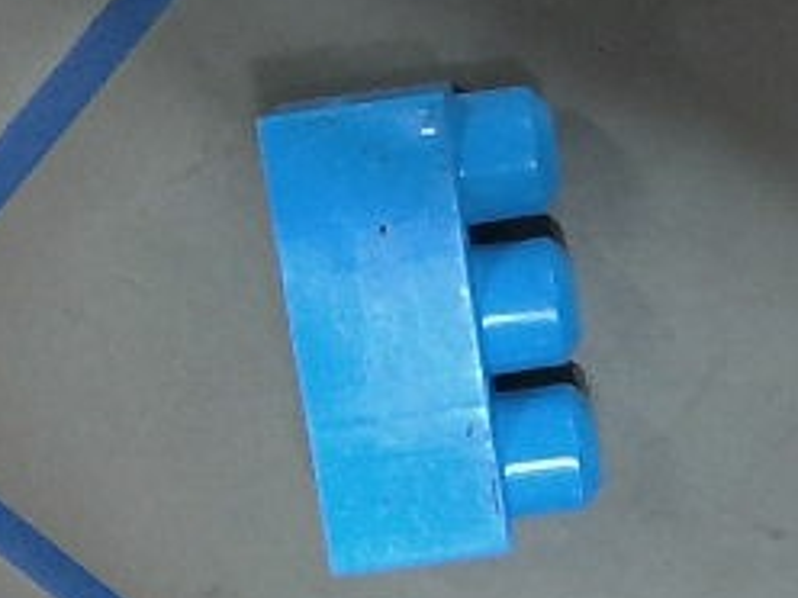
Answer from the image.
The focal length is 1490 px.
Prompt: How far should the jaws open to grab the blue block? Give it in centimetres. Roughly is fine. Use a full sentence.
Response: The physical width of the blue block comes out to 6 cm.

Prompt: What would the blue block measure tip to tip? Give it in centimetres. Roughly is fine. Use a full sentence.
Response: The overall length of the blue block works out to 10 cm.

